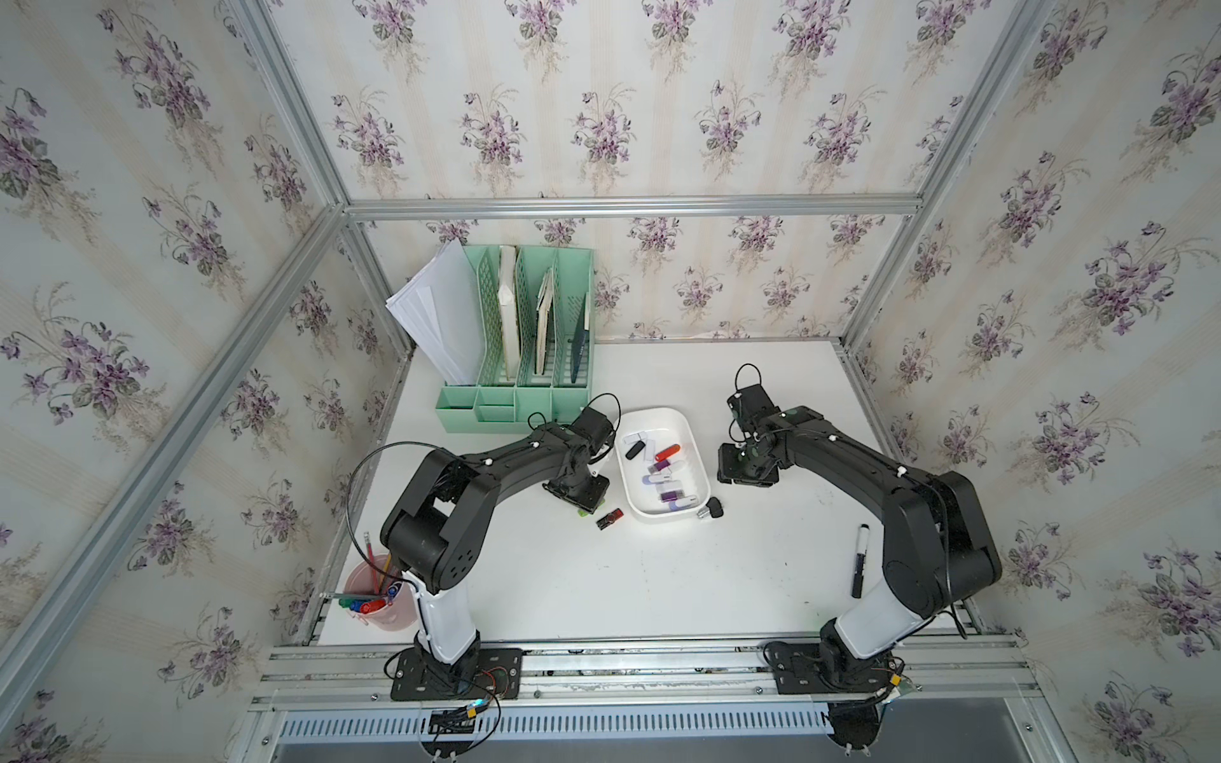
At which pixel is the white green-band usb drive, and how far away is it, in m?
(592, 557), 0.871 m
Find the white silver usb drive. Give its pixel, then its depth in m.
(523, 522), 0.913 m
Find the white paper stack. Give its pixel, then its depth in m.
(441, 309), 0.967 m
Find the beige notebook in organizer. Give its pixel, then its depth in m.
(549, 282), 1.067 m
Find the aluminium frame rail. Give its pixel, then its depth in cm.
(354, 208), 96.0 cm
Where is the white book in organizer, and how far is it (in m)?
(507, 295), 0.940 m
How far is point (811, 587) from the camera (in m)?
0.83
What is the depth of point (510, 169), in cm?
93.3
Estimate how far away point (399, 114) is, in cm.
84.5
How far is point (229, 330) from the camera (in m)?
0.70
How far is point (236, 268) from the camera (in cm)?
71.7
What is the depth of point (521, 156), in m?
0.92
